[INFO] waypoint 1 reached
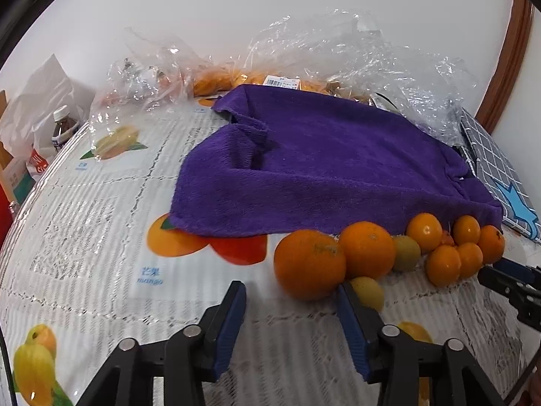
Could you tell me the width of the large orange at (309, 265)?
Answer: 3.9 cm.
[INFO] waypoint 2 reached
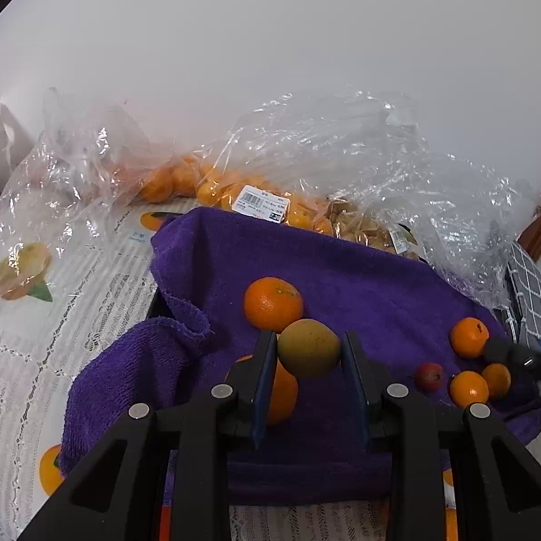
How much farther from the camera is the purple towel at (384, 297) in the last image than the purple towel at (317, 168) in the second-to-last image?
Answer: 6.4 cm.
